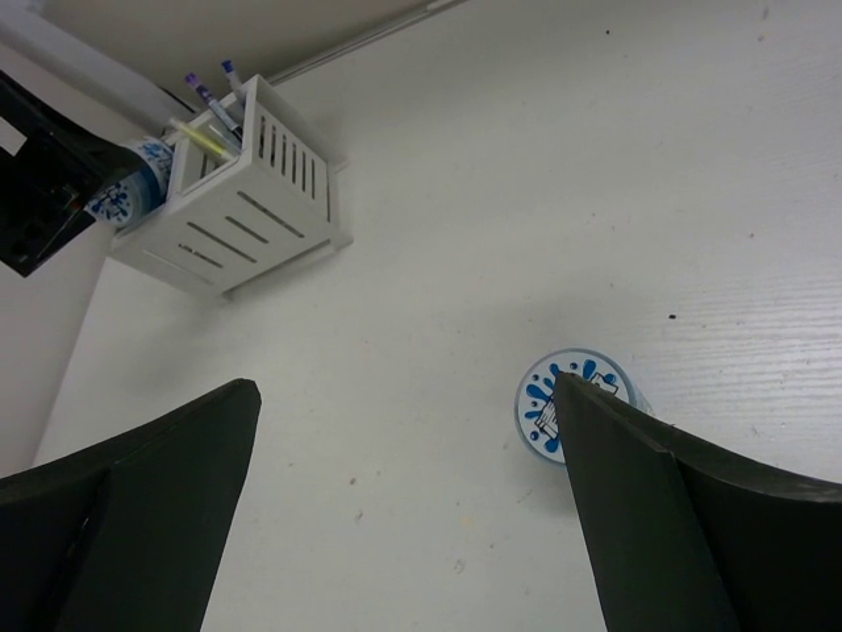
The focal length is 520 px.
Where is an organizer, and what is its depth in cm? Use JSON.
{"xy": [234, 217], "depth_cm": 43.8}
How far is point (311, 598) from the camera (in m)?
0.384
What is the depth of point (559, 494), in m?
0.321
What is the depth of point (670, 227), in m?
0.345
